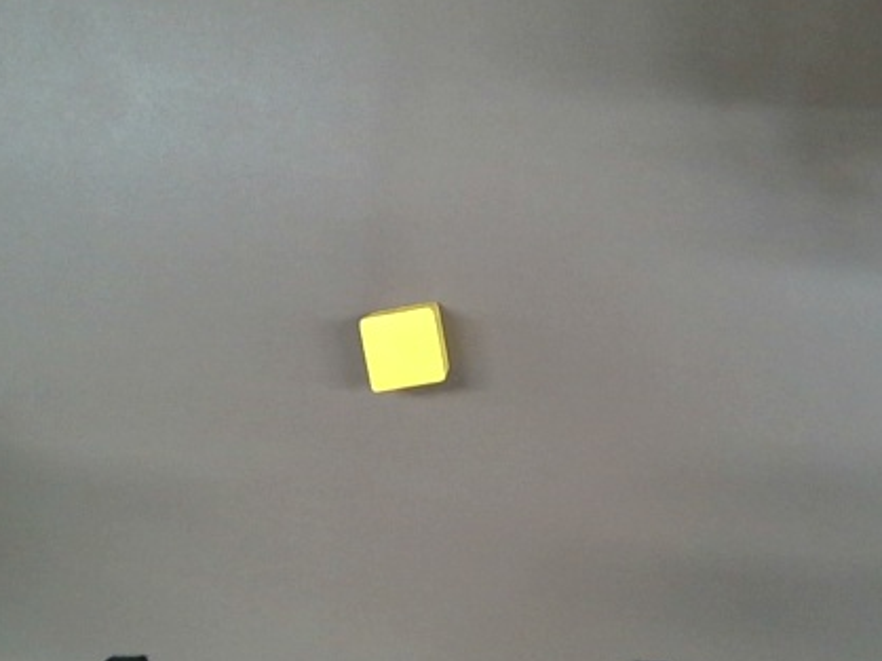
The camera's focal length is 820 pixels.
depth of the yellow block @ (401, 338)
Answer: About 20.9 in.
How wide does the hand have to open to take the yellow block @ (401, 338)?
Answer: Approximately 2.0 in.
